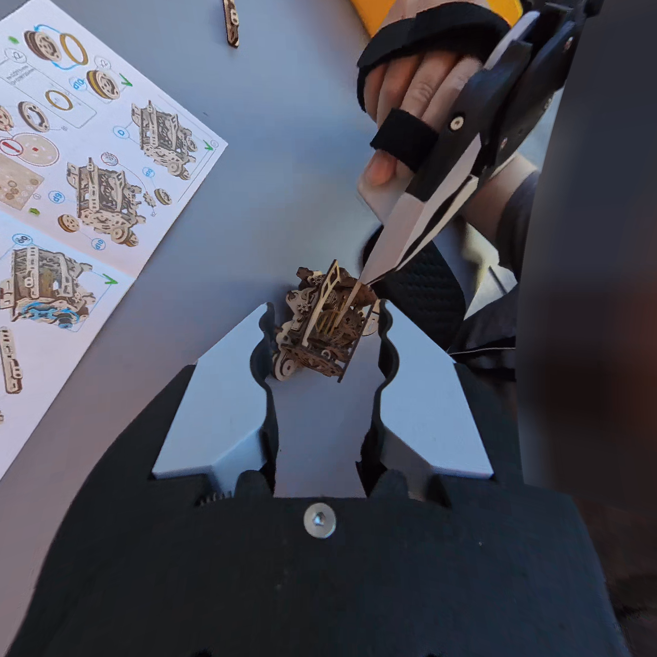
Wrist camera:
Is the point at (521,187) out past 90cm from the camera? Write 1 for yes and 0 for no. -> 0
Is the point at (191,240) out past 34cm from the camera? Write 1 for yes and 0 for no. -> 0
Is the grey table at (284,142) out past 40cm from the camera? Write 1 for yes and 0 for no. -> 0
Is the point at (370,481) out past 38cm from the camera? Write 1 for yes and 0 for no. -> 0
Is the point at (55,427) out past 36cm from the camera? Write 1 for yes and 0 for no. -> 0
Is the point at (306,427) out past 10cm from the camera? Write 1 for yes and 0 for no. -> 1
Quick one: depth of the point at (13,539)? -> 16.0cm
